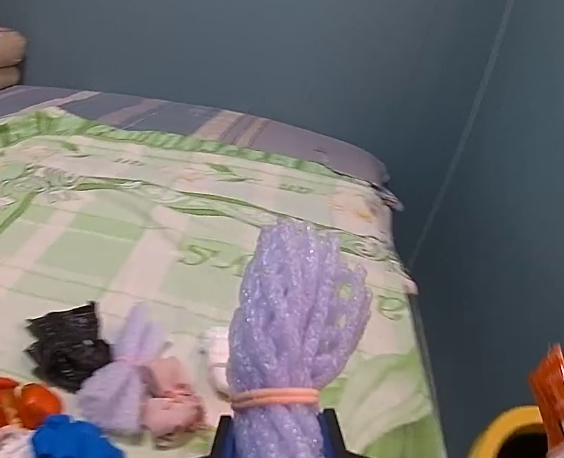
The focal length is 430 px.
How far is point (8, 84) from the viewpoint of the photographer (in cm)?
166.2

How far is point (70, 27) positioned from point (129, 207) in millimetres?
1570

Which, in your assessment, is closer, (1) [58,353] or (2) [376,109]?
(1) [58,353]

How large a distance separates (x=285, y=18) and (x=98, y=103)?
80.3 cm

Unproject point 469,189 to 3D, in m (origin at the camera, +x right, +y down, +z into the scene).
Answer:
(0.679, -0.169, 1.453)

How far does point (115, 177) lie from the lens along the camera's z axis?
31.16 inches

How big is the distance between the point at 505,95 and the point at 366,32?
59.0 cm

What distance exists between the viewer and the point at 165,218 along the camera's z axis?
66.9 cm

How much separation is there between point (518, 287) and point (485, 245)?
0.929 feet

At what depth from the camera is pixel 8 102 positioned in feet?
4.54

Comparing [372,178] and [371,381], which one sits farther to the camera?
[372,178]

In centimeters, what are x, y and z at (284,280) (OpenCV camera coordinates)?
(0.1, 1.5, 12.5)

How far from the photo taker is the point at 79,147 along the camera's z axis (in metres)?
0.93

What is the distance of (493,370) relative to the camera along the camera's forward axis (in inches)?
35.18

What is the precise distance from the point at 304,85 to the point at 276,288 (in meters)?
1.69

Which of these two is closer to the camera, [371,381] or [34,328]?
[34,328]

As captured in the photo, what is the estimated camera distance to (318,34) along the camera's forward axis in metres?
1.60

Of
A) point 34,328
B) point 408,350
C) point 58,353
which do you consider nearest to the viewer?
point 58,353

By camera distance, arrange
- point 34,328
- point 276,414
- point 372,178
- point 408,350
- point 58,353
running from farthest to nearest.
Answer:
point 372,178
point 408,350
point 34,328
point 58,353
point 276,414

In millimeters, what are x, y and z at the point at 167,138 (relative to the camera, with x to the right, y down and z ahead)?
(-278, -234, 1017)

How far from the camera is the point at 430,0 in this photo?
1471 millimetres

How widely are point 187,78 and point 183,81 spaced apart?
0.02m

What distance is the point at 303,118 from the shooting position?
1.74 m
